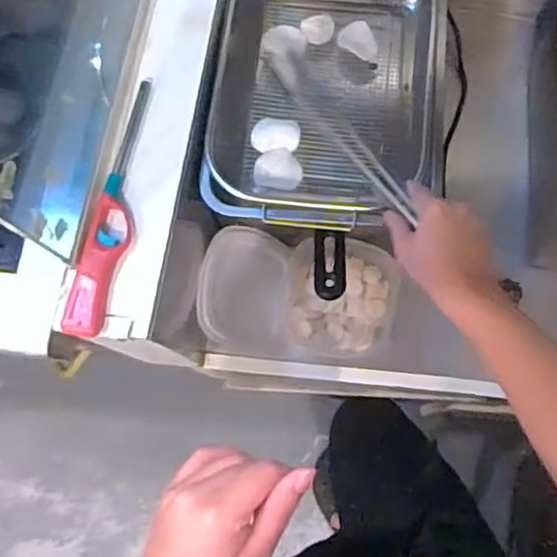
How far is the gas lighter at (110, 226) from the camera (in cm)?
64.0
